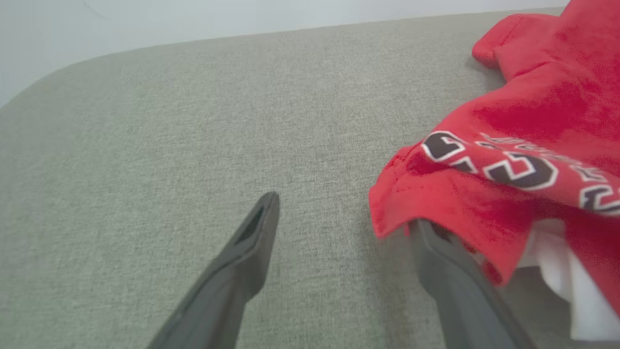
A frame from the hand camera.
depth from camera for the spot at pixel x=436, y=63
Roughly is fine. 26 centimetres
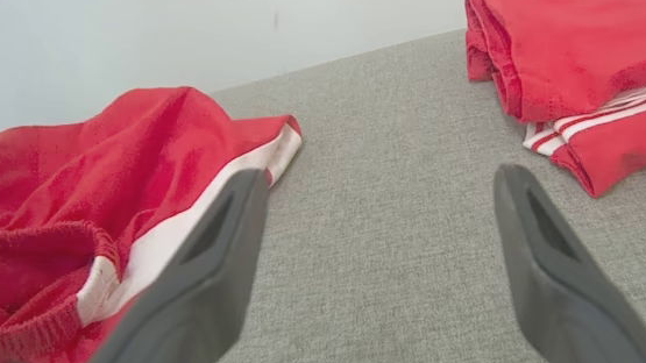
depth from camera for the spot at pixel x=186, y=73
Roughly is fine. 64 centimetres
